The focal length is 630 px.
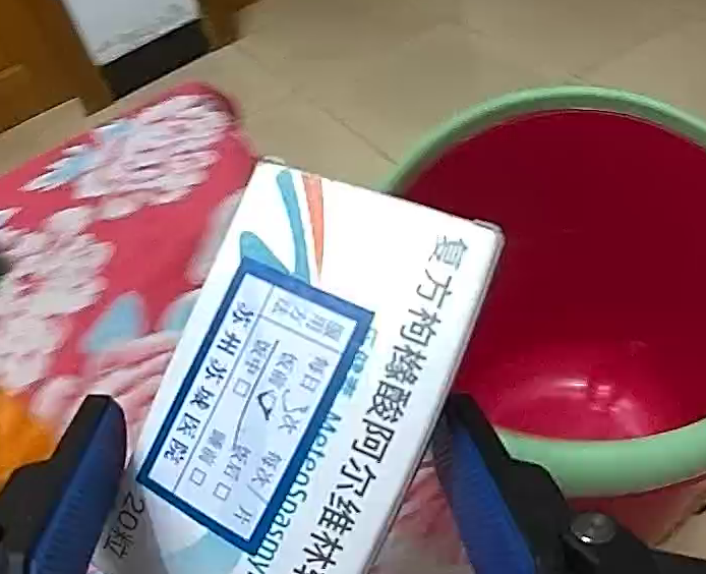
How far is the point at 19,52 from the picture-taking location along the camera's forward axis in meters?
1.711

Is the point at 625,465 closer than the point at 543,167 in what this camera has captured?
Yes

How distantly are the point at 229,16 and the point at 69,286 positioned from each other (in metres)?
1.756

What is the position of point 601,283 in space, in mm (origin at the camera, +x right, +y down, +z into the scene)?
(180, -1, 427)

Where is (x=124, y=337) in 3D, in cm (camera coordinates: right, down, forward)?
(-10.7, 2.5, 28.2)

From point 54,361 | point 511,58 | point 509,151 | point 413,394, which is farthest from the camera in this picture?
point 511,58

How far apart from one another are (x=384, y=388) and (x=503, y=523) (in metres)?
0.031

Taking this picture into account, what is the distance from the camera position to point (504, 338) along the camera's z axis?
1.573 feet

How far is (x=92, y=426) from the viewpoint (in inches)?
3.92

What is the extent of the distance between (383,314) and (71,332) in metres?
0.242

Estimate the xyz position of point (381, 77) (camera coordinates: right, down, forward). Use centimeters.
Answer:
(8.0, -51.8, 150.0)

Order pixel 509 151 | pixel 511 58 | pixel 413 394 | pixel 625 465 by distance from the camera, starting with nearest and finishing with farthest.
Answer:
pixel 413 394
pixel 625 465
pixel 509 151
pixel 511 58

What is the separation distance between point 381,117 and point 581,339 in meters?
0.996

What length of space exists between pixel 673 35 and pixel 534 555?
166.3 cm

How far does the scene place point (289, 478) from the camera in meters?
0.104

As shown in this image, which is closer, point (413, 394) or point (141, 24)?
point (413, 394)

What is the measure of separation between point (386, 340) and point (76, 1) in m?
1.841

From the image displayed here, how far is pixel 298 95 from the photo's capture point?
1531mm

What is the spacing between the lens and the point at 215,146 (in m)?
0.387

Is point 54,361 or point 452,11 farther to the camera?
point 452,11

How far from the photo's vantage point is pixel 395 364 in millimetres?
104

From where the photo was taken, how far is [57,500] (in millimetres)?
81

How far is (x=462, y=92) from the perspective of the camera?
1.374 metres
